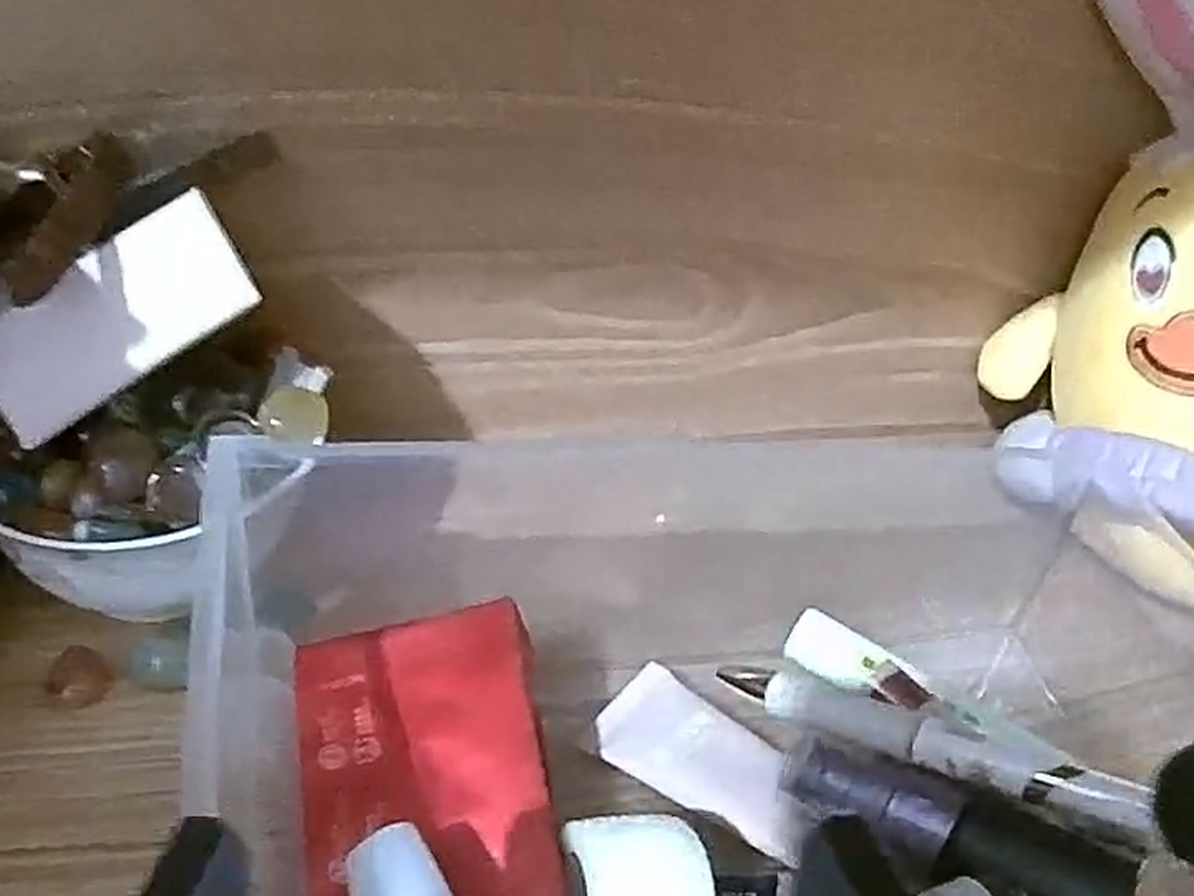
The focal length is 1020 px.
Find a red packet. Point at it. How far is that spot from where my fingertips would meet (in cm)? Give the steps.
Where the fingertips would meet: at (521, 840), depth ≈ 13.1 cm
Red packet: at (410, 719), depth ≈ 22.7 cm
Forward = object depth - fingertip depth = 22.7 - 13.1 = 9.6 cm
Right of the fingertips ≈ -2.5 cm
Down from the fingertips ≈ -0.2 cm
Straight-line distance = √(forward² + right² + down²) = √(9.6² + (-2.5)² + (-0.2)²) = 9.9 cm
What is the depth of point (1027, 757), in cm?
20.5
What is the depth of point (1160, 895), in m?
0.234
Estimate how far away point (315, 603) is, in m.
0.255
